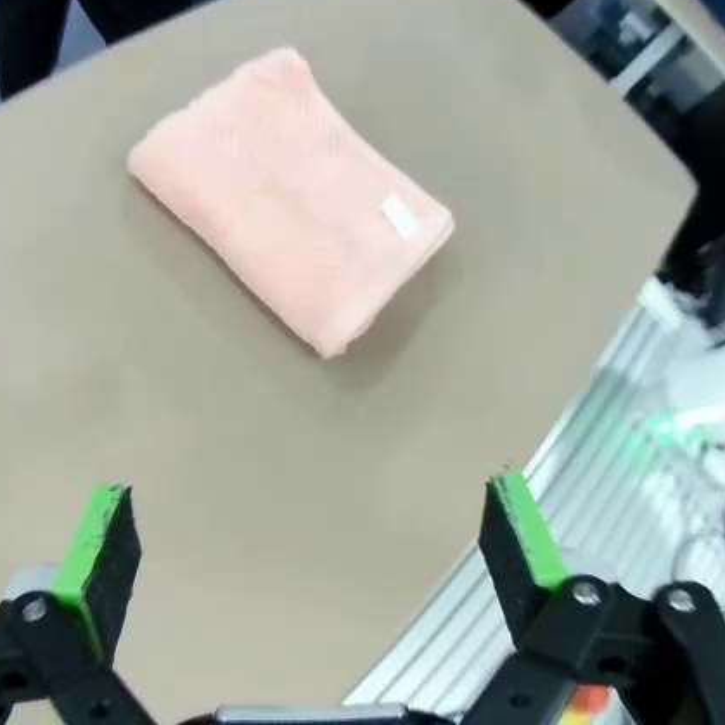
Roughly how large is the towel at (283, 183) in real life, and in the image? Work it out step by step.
Physical span ≈ 24.2 cm
Edge pixels: (197, 97), (393, 293)
Apparent span = √((393 - 197)² + (293 - 97)²) = 277 px
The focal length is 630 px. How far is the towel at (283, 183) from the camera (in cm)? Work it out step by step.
Depth = focal length · physical span / apparent span = 630 · 24.2 / 277 = 55.0 cm
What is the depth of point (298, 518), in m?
0.483
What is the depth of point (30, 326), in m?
0.472
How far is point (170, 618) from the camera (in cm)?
42.3
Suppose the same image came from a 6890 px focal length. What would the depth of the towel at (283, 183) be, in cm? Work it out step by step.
Depth = focal length · physical span / apparent span = 6890 · 24.2 / 277 = 601.9 cm
